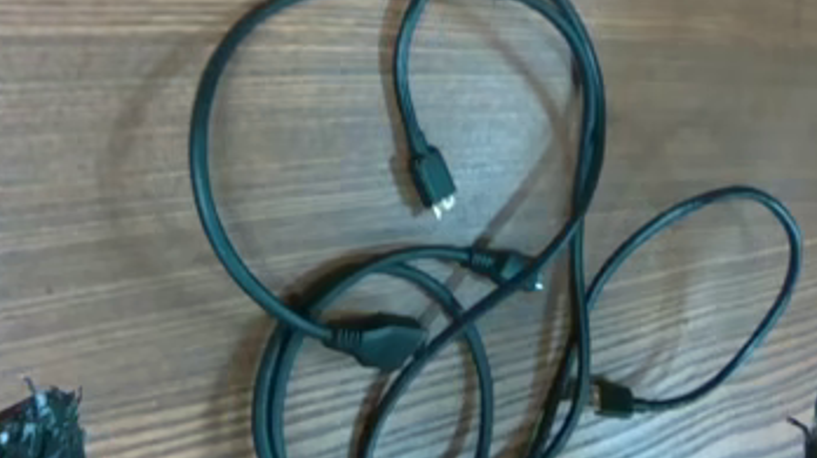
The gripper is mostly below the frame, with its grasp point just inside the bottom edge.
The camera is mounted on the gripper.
**Determine the left-right offset of the small plug at (430, 167) from the fingertips. Answer in inches.**
0.4 inches to the left.

**Looking at this frame, how far are the fingertips from the black plug at (383, 337)?
[A] 14.9 inches
[B] 7.2 inches**
B

**What's the depth to the small plug at (430, 167)?
[A] 7.1 inches
[B] 11.9 inches**
B

